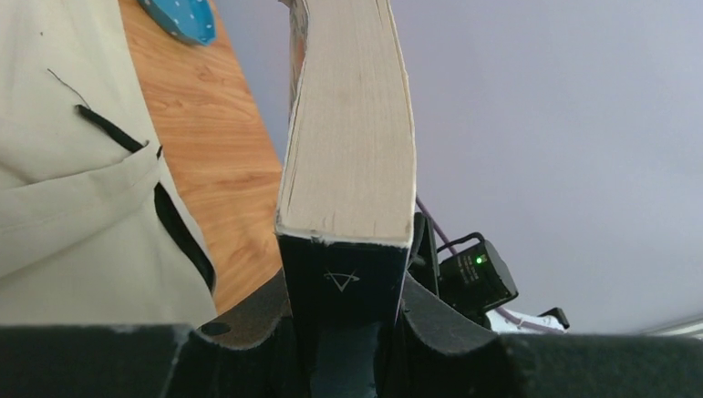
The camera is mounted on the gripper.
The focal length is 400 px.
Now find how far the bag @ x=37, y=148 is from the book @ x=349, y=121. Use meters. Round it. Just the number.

0.23

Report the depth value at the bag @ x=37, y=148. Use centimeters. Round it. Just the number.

22

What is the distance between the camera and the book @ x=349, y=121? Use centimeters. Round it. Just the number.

7

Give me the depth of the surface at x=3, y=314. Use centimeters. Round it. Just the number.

18

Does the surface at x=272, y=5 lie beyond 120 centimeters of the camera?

No.

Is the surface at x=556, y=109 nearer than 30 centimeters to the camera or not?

No.

